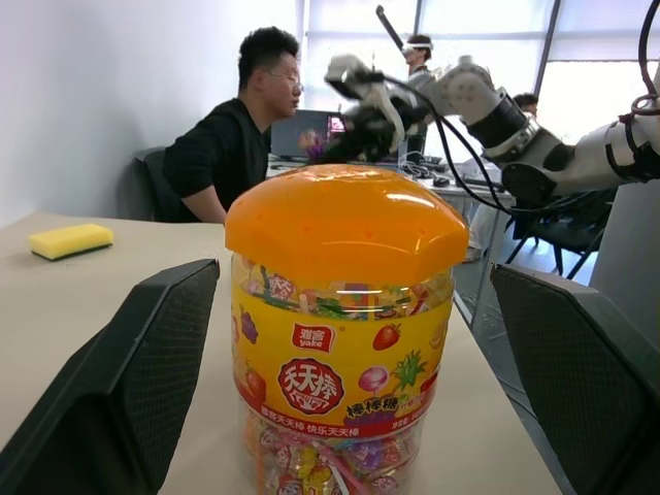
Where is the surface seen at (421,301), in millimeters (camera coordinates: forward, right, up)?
(200, 45, -26)

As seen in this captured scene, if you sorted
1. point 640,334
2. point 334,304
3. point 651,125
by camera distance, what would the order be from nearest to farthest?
point 640,334 → point 334,304 → point 651,125

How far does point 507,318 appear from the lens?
9.5 cm

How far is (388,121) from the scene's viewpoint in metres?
0.42

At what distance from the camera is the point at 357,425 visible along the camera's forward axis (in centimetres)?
21.5

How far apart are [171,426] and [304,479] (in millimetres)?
190

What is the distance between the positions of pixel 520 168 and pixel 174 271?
1.486 feet

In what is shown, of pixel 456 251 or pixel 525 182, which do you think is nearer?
pixel 456 251

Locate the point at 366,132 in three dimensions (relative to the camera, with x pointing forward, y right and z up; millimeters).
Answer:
(424, 39, 121)

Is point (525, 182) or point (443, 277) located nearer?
point (443, 277)

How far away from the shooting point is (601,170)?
409mm

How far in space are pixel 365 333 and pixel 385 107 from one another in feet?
0.96

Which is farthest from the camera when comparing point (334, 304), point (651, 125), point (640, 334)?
point (651, 125)

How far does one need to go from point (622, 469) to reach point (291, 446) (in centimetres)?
19.3

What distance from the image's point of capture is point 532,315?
8.3 centimetres

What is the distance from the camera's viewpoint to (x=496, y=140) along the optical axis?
0.45 metres

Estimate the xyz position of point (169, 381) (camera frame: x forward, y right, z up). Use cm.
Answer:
(7.0, -2.8, -2.3)

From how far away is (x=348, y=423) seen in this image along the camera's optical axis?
214 millimetres

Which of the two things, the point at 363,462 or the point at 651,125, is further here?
the point at 651,125

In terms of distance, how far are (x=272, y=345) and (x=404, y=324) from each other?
0.07 meters

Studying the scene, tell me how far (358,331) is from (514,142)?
353 mm

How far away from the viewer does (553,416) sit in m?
0.07

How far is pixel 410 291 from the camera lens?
0.20 metres
